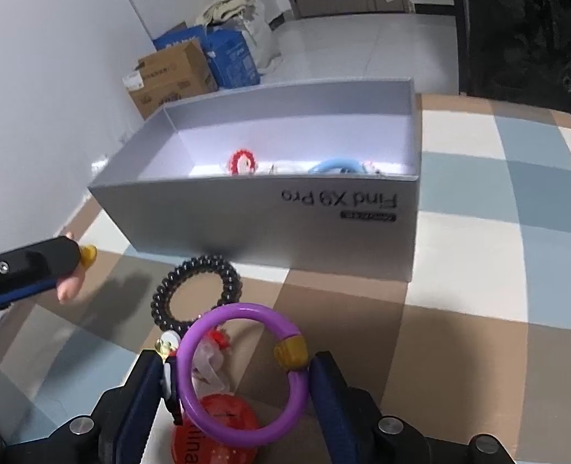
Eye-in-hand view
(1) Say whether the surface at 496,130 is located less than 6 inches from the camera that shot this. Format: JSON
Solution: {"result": false}
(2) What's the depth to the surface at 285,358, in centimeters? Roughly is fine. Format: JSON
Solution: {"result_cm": 11}
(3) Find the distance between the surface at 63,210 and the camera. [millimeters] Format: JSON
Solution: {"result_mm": 931}
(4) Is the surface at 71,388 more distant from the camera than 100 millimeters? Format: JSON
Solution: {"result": true}
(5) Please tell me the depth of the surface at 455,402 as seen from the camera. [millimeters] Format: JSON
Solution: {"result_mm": 113}
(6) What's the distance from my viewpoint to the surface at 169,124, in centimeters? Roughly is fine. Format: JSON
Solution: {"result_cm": 25}
